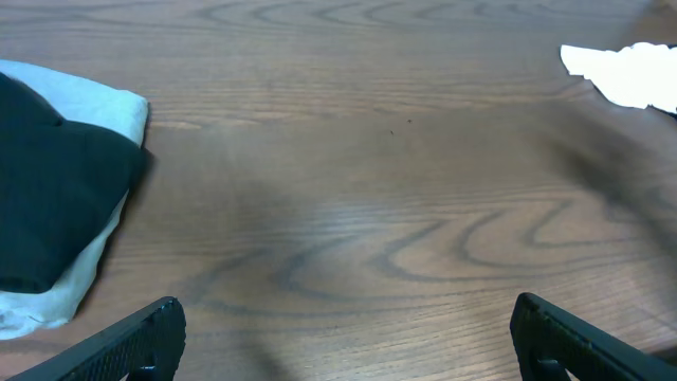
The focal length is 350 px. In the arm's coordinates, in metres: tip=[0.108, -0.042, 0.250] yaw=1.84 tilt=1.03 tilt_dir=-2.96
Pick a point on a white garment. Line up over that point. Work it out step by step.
White garment: at (97, 105)
Going straight down, the gripper lands at: (297, 377)
Error right in the picture ≈ -0.244 m
Error up in the picture ≈ 0.256 m
Picture right, in the arm's axes = (cos(yaw), sin(yaw)) = (cos(1.84), sin(1.84)) = (-0.266, 0.964)
Picture up, in the arm's axes = (-sin(yaw), cos(yaw)) = (-0.964, -0.266)
Move = error right × picture right + error up × picture up = -0.244 × (-0.266, 0.964) + 0.256 × (-0.964, -0.266) = (-0.182, -0.303) m
New position = tip + move = (0.108, -0.042) + (-0.182, -0.303) = (-0.074, -0.345) m
Length of the move = √((-0.182)² + (-0.303)²) = 0.353 m
Lined up already (within 0.02 m)? 0.353 ≥ 0.02, so no
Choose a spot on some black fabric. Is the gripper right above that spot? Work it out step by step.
Black fabric: at (71, 163)
Going straight down, the gripper lands at: (297, 377)
Error right in the picture ≈ -0.221 m
Error up in the picture ≈ 0.161 m
Picture right, in the arm's axes = (cos(yaw), sin(yaw)) = (cos(1.84), sin(1.84)) = (-0.266, 0.964)
Picture up, in the arm's axes = (-sin(yaw), cos(yaw)) = (-0.964, -0.266)
Move = error right × picture right + error up × picture up = -0.221 × (-0.266, 0.964) + 0.161 × (-0.964, -0.266) = (-0.096, -0.256) m
New position = tip + move = (0.108, -0.042) + (-0.096, -0.256) = (0.012, -0.298) m
Length of the move = √((-0.096)² + (-0.256)²) = 0.273 m
Lined up (within 0.02 m)? 0.273 ≥ 0.02, so no
